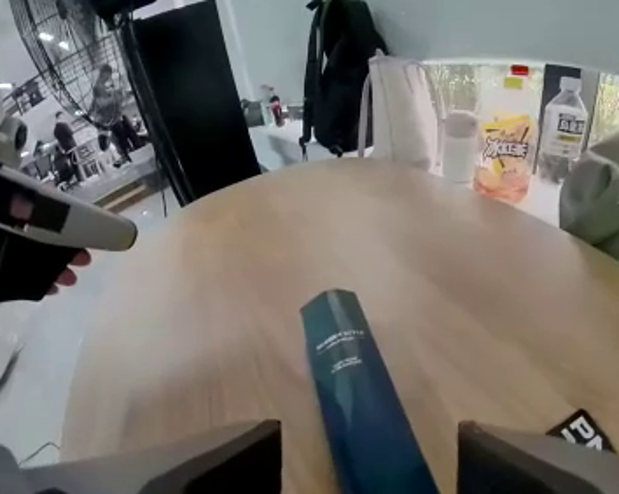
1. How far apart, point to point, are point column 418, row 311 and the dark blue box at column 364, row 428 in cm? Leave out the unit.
9.0
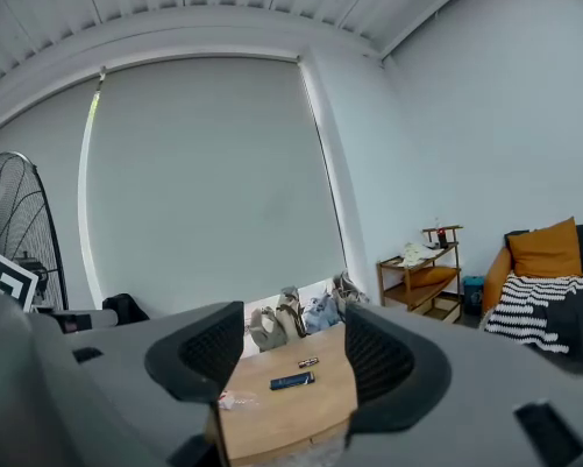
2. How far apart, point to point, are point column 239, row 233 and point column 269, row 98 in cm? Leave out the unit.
103.0
